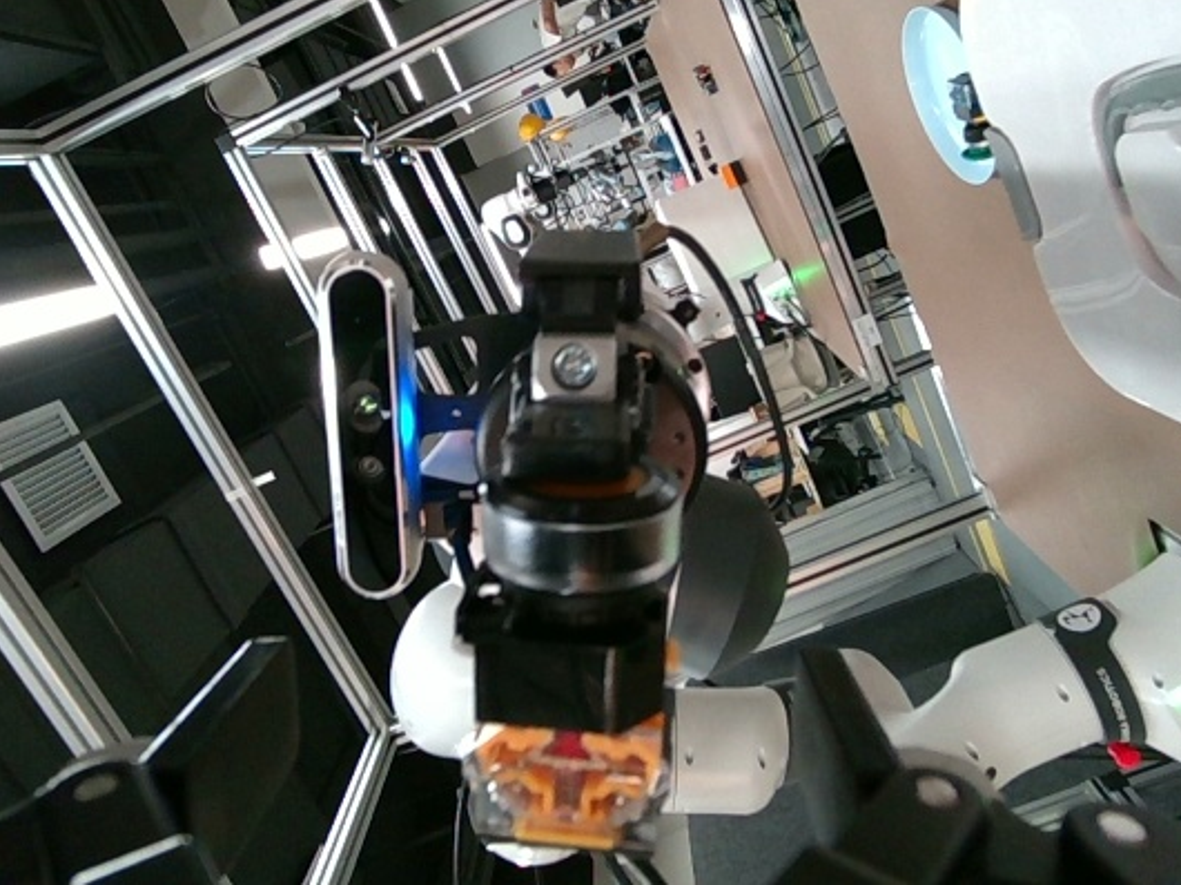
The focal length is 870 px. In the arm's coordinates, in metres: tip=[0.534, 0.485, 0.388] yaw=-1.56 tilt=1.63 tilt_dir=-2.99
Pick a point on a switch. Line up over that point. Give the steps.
Switch: at (569, 785)
Where the gripper would land: right of the image
Offset right in the image ≈ 0.109 m (measured parallel to the ground, though from here the point appears left of the landing spot)
Offset up in the image ≈ -0.104 m
Image right, in the arm's axes = (cos(yaw), sin(yaw)) = (cos(-1.56), sin(-1.56)) = (0.011, -1.000)
Image up, in the arm's axes = (-sin(yaw), cos(yaw)) = (1.000, 0.011)
Move = offset right × image right + offset up × image up = 0.109 × (0.011, -1.000) + (-0.104) × (1.000, 0.011) = (-0.103, -0.110) m
Target = tip + move = (0.534, 0.485) + (-0.103, -0.110) = (0.431, 0.375) m
Distance to move = √((-0.103)² + (-0.110)²) = 0.151 m
Lined up before the move (within 0.02 m)? 0.151 ≥ 0.02, so no
